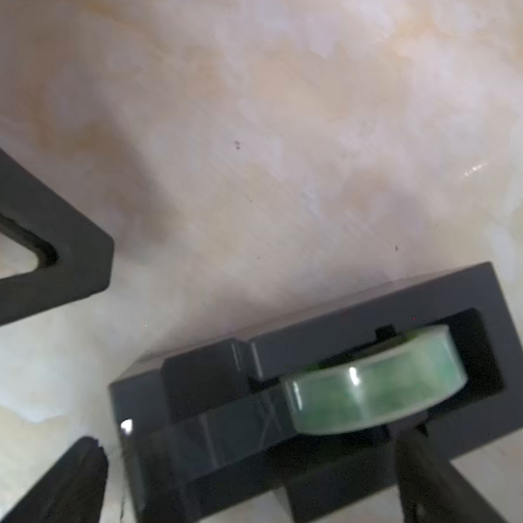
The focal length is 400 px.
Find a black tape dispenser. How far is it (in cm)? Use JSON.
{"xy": [324, 429], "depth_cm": 9.9}
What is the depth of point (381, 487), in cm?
10.2
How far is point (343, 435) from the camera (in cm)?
10.7
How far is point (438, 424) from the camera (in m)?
0.107
